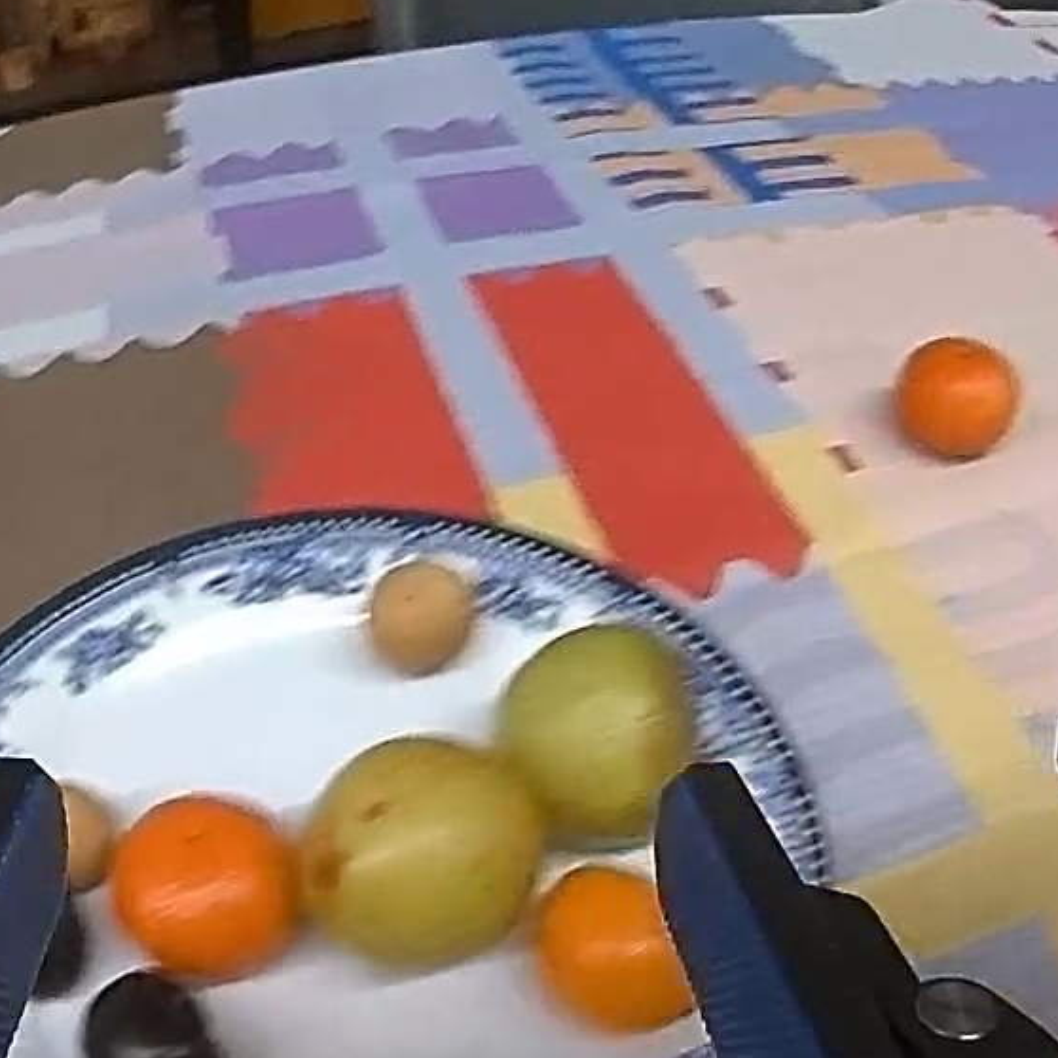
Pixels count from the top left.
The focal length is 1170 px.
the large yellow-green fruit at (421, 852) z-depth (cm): 21
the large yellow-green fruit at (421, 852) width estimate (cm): 4
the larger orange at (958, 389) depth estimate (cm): 33
